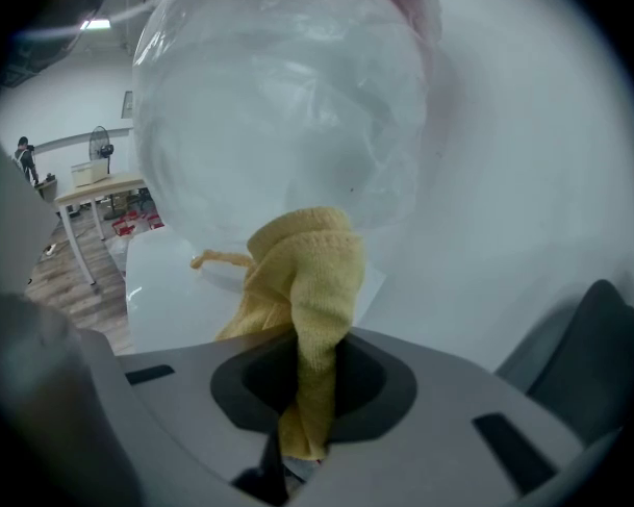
Prompt: For this image, determine the depth of the point at (x=447, y=304). [inches]
Response: 7.8 in.

Prompt: How distant is the point at (x=400, y=311) from the cloth at (x=299, y=265)? [inches]
Response: 9.3 in.

Prompt: How much more distant from the viewpoint is the point at (x=400, y=311) than the point at (x=314, y=267)? [inches]
Response: 6.3 in.

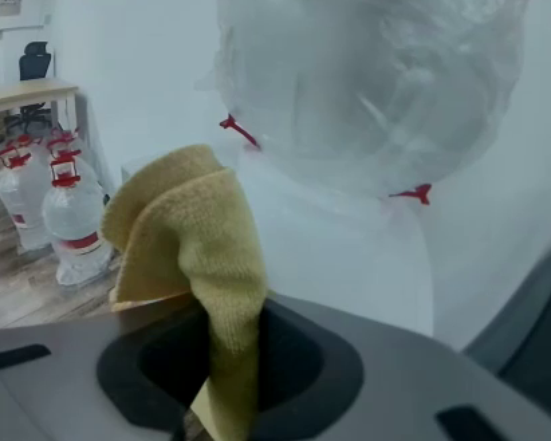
Prompt: For this image, determine the depth of the cloth at (x=195, y=256). [inches]
Response: 3.2 in.

Prompt: How distant is the point at (x=156, y=178) from the cloth at (x=195, y=256)? [inches]
Response: 1.5 in.

Prompt: How much more distant from the viewpoint is the point at (x=63, y=304) than the point at (x=256, y=306)? [inches]
Response: 19.0 in.

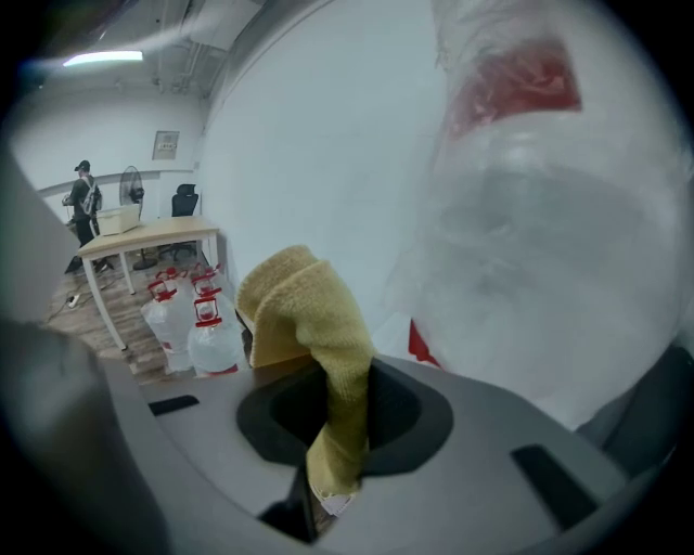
Prompt: For this image, determine the depth of the cloth at (x=311, y=325). [inches]
Response: 3.2 in.

Prompt: How distant is the cloth at (x=311, y=325) from the point at (x=373, y=250)? [inches]
Response: 11.6 in.

Prompt: How much more distant from the viewpoint is the point at (x=450, y=163) than the point at (x=290, y=263)? [inches]
Response: 5.5 in.

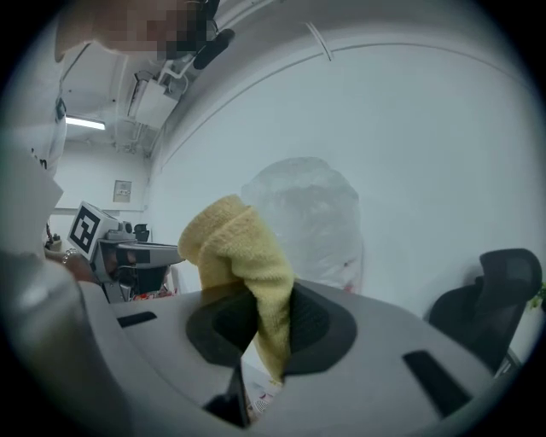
Prompt: For this image, determine the depth of the point at (x=210, y=113). [inches]
Response: 34.3 in.

Prompt: How distant is the point at (x=394, y=244) from the point at (x=210, y=113)? [inches]
Response: 57.0 in.

Prompt: How much more distant from the viewpoint is the point at (x=172, y=292) than the cloth at (x=242, y=256)? [inches]
Response: 36.3 in.

